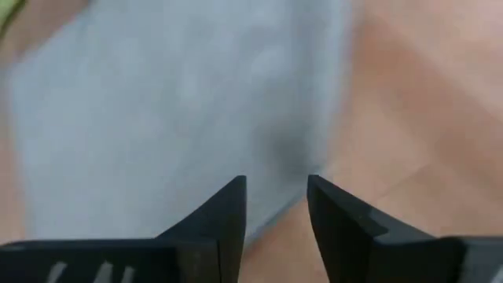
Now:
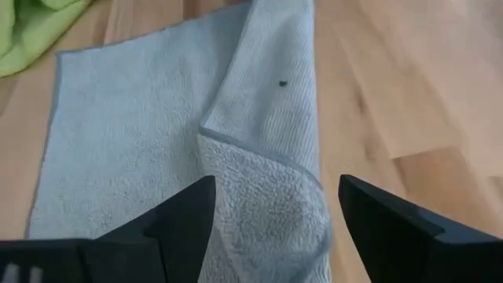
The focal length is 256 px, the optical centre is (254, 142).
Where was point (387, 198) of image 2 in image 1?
on the gripper
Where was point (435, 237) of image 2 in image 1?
on the gripper
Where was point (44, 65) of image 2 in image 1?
out of view
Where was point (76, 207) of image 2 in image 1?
[74, 183]
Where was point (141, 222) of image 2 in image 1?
on the gripper
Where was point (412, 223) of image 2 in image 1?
on the gripper
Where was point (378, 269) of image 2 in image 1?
on the gripper
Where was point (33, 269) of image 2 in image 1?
on the gripper
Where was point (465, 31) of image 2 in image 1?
out of view
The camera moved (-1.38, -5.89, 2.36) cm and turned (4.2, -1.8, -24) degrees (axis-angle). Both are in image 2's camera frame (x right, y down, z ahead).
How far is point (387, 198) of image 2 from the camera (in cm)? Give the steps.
In image 1: it moves with the camera, so can't triangulate
Depth ≈ 8.1 cm
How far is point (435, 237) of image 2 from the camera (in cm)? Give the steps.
In image 1: it moves with the camera, so can't triangulate
Depth ≈ 5.8 cm
